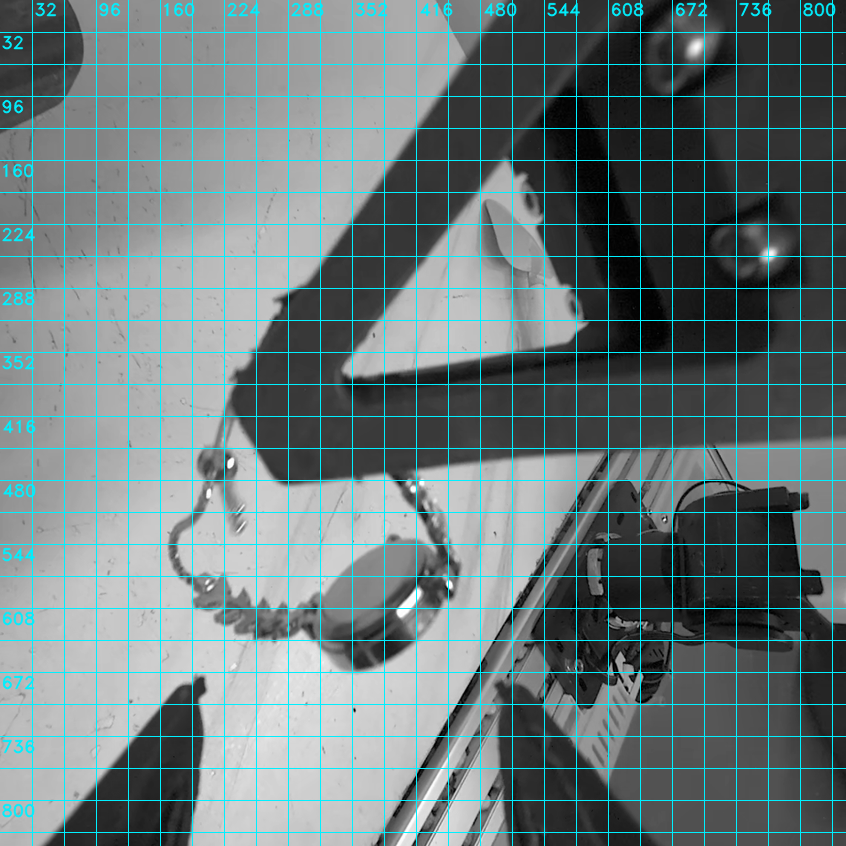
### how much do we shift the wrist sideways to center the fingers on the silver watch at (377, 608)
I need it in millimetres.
3 mm right.

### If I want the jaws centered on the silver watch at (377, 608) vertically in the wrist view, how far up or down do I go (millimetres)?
24 mm up.

